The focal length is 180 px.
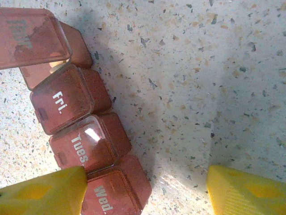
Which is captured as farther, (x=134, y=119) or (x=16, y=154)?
(x=16, y=154)

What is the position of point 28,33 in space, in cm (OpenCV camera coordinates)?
(-5.4, -3.5, 8.0)

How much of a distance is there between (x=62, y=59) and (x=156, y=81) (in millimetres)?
51

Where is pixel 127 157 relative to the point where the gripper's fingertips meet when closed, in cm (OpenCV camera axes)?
(-1.1, -0.7, 0.7)

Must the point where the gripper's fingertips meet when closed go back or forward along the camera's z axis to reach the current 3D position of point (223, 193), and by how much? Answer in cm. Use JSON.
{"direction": "back", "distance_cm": 1.7}

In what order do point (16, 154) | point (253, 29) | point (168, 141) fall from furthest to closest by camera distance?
point (16, 154), point (168, 141), point (253, 29)

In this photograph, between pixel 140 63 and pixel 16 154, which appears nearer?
pixel 140 63

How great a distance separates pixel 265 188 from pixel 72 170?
0.084m

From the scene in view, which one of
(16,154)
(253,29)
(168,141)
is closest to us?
(253,29)

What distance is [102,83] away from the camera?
0.106 metres

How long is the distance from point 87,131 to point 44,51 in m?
0.044

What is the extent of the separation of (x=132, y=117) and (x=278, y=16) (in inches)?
3.35

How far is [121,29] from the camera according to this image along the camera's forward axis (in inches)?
3.99

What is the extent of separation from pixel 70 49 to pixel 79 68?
0.011m

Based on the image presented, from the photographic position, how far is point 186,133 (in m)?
0.095

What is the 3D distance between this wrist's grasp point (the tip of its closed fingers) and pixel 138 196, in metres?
0.011

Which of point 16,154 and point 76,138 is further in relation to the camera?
point 16,154

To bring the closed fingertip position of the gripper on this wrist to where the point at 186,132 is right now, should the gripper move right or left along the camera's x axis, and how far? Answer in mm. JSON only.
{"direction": "right", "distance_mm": 22}

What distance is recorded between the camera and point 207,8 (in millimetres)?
85

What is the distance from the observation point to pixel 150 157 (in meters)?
0.105

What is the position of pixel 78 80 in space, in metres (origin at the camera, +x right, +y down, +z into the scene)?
(-0.033, -0.015, 0.090)

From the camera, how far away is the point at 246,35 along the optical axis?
8.0 cm

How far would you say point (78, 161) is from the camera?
9.5 centimetres

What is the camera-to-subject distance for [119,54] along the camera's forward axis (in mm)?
104

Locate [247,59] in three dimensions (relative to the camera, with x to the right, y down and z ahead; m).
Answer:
(0.049, -0.023, 0.081)

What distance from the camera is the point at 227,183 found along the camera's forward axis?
7.3 cm
